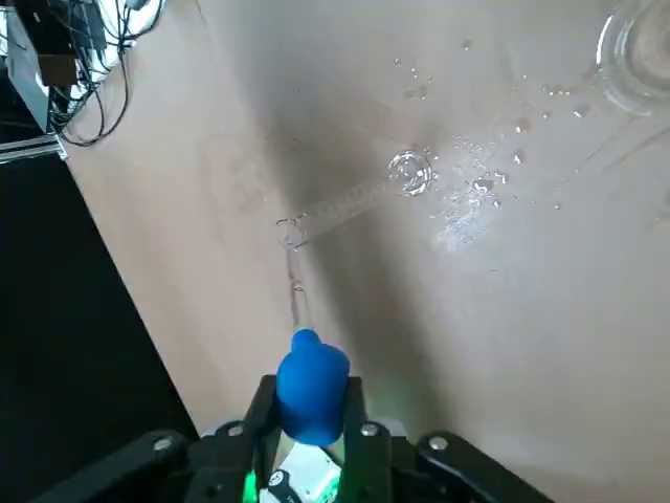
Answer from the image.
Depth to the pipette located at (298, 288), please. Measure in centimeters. 75.3 cm
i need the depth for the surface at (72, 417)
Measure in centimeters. 116.4 cm
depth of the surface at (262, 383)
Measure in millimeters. 143 mm
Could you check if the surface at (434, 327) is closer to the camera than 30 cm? nope
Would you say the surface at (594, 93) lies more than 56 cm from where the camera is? nope
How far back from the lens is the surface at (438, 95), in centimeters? 47.5 cm
